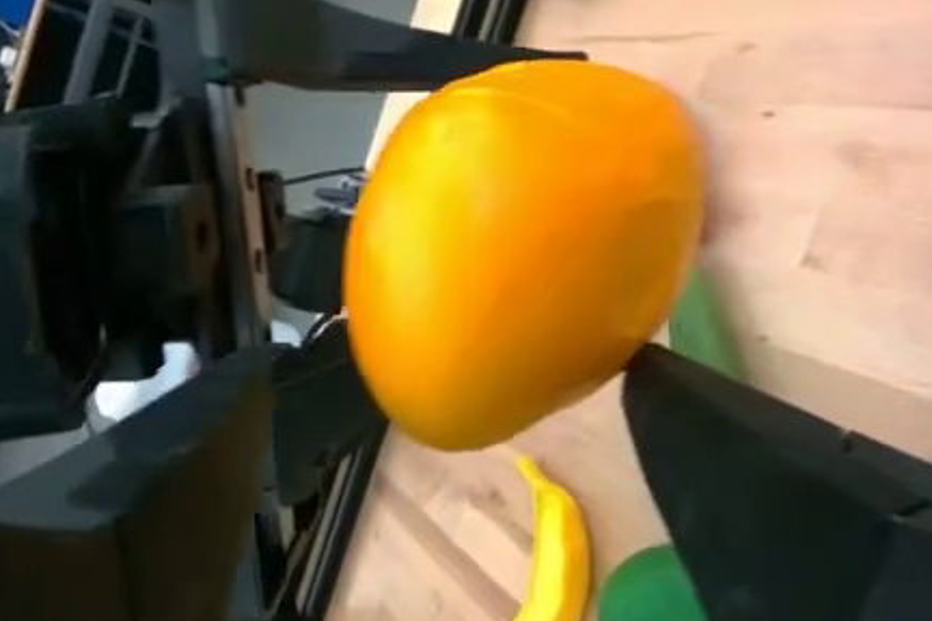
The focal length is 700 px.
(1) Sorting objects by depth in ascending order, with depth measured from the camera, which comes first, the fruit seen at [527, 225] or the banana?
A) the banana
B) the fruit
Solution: B
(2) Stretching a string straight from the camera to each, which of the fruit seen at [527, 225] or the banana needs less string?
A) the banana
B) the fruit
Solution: B
